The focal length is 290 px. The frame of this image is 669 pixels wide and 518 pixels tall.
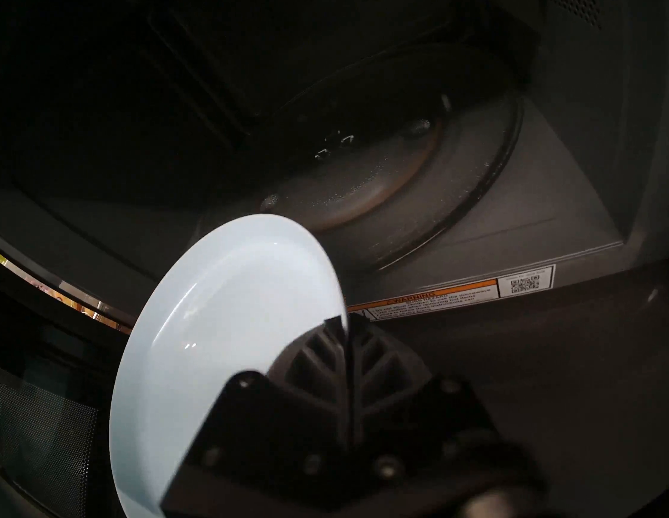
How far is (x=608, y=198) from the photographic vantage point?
12.3 cm

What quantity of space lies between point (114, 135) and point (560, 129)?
0.38 m

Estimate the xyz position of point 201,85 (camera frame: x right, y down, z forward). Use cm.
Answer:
(-18.5, -23.8, 36.7)

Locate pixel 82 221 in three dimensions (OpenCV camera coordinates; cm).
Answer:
(-21.1, -2.9, 21.7)

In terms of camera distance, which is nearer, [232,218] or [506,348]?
[506,348]

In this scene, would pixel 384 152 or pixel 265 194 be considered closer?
pixel 384 152

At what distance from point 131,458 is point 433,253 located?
0.22 m

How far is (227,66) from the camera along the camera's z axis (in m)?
0.37

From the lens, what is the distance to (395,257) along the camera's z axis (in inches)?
6.95

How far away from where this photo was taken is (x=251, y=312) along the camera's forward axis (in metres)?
0.18

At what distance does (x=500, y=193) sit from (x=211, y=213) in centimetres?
28.8

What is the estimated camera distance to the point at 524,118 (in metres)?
0.18

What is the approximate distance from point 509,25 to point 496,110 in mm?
67

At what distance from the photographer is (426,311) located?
0.19 m

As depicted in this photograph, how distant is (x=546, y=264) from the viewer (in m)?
0.14

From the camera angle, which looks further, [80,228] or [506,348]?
[80,228]

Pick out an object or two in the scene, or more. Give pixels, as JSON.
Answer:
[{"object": "glass turntable", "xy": [402, 169]}]

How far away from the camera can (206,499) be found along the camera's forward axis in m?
0.04
